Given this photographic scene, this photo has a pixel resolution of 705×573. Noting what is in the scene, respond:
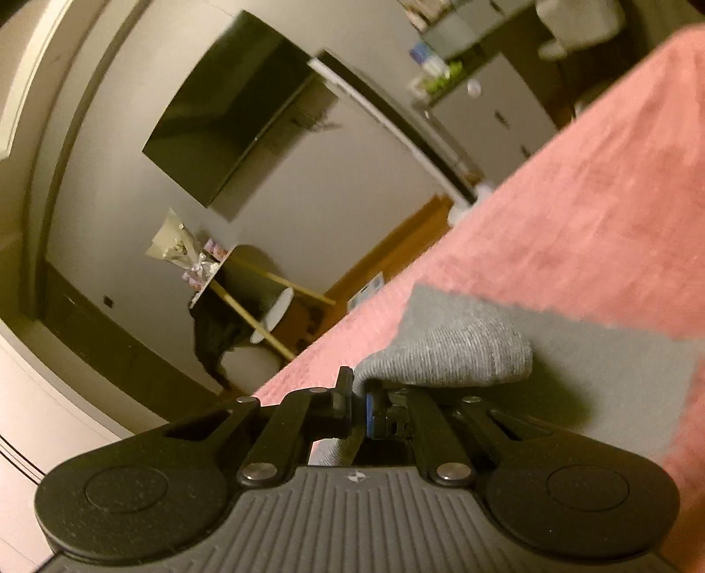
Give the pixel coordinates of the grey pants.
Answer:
[454, 353]

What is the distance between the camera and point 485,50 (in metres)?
0.932

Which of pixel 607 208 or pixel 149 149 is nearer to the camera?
pixel 607 208

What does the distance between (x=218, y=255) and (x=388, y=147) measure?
3.466ft

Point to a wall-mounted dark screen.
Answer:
(229, 119)

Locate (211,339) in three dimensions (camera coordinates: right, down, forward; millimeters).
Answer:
(-879, 234, 1867)

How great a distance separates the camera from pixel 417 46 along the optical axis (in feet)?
3.840

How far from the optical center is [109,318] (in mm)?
2290

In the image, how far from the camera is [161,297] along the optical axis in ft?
7.058

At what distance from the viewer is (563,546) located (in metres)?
0.033

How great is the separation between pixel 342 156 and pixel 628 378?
172.6cm

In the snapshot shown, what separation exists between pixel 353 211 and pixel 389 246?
0.930 feet

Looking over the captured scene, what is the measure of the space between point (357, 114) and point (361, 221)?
60.4 centimetres

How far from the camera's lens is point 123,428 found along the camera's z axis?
1.302 m

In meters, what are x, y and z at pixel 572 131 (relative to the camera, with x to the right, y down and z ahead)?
(0.263, -0.207, 0.305)

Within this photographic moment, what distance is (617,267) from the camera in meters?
0.182

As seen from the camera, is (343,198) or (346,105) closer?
(346,105)

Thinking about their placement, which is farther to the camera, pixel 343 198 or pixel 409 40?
pixel 343 198

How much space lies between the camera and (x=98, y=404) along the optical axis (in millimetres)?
2358

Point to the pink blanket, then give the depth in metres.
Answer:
(595, 199), 0.231 metres
